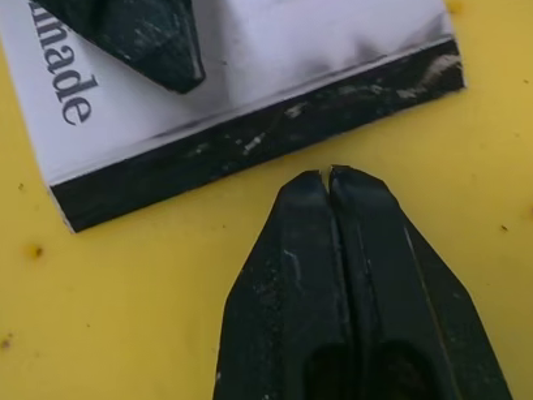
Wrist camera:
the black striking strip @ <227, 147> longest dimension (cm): 8.3
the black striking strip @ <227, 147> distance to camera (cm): 9.9
